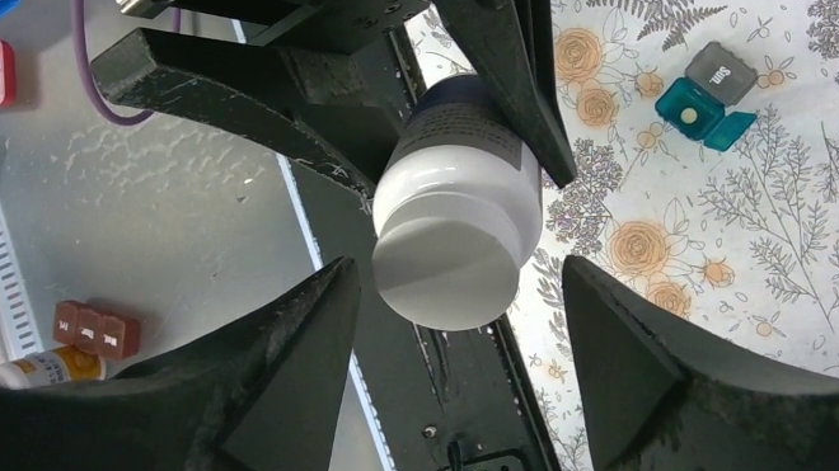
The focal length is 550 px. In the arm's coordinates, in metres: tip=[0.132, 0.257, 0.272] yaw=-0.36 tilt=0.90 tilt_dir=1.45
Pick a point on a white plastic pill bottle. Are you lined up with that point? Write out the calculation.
White plastic pill bottle: pixel (455, 208)
Where the gripper would land if lowered straight down: (459, 264)
Offset right in the image ≈ 0.003 m
Offset up in the image ≈ 0.015 m
Image right, in the arm's axes = (cos(yaw), sin(yaw)) = (cos(-0.36), sin(-0.36)) = (0.936, -0.352)
Image up, in the arm's axes = (-sin(yaw), cos(yaw)) = (0.352, 0.936)
Move = offset right × image right + offset up × image up = 0.003 × (0.936, -0.352) + 0.015 × (0.352, 0.936) = (0.008, 0.013) m
Target = tip + move = (0.132, 0.257) + (0.008, 0.013) = (0.140, 0.270) m
Length of the move = √(0.008² + 0.013²) = 0.015 m
Lined up (within 0.02 m)? 0.015 < 0.02, so yes
